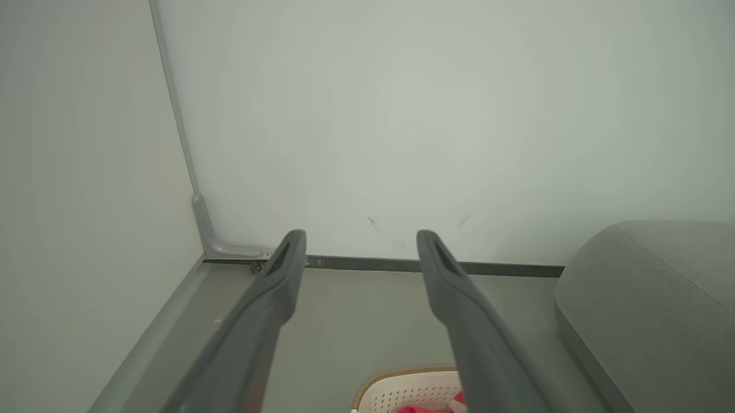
Depth reading at the basket @ (402, 396) (m)? Answer in a sentence. It's 0.479 meters away.
camera to the spot at pixel (336, 359) distance pls
Give it in m. Answer in a sentence. It's 0.640 meters away.
How much farther than the spot at pixel (291, 390) is the spot at pixel (506, 137) from the camera (m)? Answer in a sentence. The gap is 0.143 meters.
How distant is the spot at pixel (291, 390) from the basket @ (402, 396) (m)? Tell me briefly. Looks like 0.243 meters.
